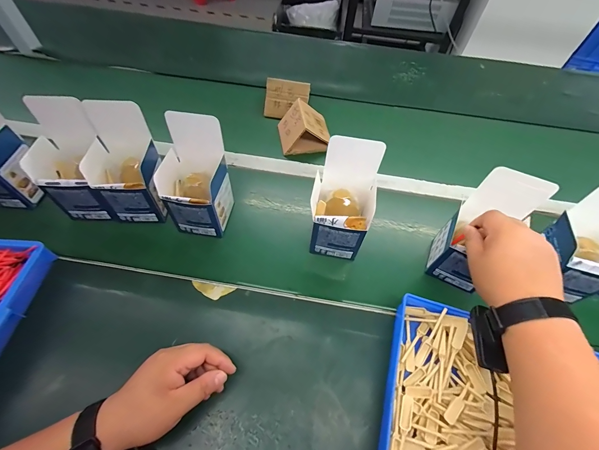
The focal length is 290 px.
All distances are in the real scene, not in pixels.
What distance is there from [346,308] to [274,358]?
131 mm

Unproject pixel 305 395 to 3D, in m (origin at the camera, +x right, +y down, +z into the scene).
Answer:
(0.007, 0.223, 0.373)

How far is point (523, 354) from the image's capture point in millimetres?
276

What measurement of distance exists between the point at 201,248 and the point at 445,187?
49.5 centimetres

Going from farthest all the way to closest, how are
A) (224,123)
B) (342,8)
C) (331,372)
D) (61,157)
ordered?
1. (342,8)
2. (224,123)
3. (61,157)
4. (331,372)

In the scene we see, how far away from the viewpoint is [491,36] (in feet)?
5.845

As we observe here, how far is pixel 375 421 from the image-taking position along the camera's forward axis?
367mm

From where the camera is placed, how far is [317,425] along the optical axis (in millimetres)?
358

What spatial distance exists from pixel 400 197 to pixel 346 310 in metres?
0.329

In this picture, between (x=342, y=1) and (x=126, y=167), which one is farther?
(x=342, y=1)

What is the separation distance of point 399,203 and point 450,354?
1.185 ft

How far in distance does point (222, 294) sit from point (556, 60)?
8.238 feet

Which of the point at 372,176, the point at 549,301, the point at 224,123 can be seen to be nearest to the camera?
the point at 549,301

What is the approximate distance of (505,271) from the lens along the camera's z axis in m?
0.308

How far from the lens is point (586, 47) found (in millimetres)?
1725

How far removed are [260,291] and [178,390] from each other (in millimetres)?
172

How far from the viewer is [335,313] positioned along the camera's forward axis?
439 mm

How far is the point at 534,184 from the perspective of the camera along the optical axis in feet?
1.237

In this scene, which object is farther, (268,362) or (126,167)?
(126,167)

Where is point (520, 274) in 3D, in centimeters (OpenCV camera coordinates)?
(23.1, 5.2, 29.9)

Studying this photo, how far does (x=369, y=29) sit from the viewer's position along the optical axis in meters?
1.990

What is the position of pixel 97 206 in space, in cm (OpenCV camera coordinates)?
(-33.7, -3.0, 47.6)

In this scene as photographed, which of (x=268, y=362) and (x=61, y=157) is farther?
(x=61, y=157)
